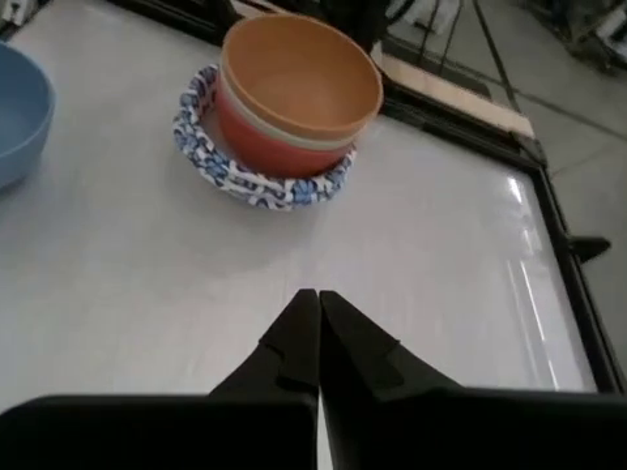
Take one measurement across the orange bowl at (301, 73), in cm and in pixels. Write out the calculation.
Real size ~ 14.8 cm
Opposite edges: (225, 42), (377, 110)
Size in the image = sqrt((377 - 225)**2 + (110 - 42)**2) = 167 px
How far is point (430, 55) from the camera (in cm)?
270.4
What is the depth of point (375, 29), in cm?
54.0
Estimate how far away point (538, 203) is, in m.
0.63
